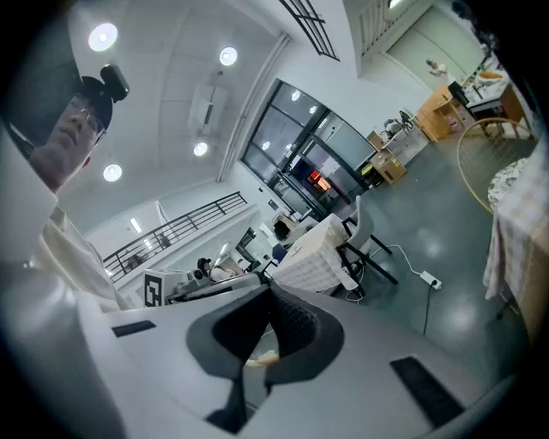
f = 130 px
Along the camera's viewing axis, pixel (355, 202) is 3.48 m out.
Along the camera's viewing axis, pixel (199, 233) is 3.58 m out.
Along the camera's viewing axis, pixel (172, 193) is 4.27 m out.
Along the camera's viewing axis, pixel (286, 225) is 5.36 m out.
Along the camera's viewing axis, pixel (346, 229) is 1.30 m out.
Along the camera's viewing axis, pixel (220, 193) is 5.53 m out.
From where the picture was taken, pixel (369, 185) is about 3.25 m away.
The distance of pixel (220, 193) from pixel (369, 185) is about 5.70 m.
